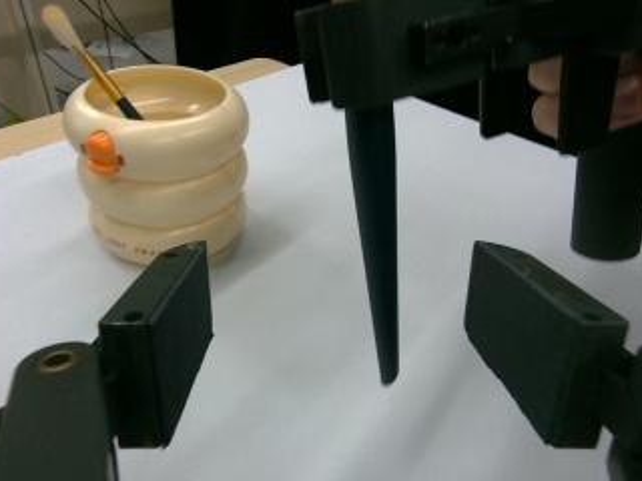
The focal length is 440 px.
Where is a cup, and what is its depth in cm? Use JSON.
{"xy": [161, 163], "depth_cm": 22.1}
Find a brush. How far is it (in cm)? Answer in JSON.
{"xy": [69, 41], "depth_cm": 23.7}
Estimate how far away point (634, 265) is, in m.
0.326
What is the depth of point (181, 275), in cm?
8.6
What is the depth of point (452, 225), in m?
0.344
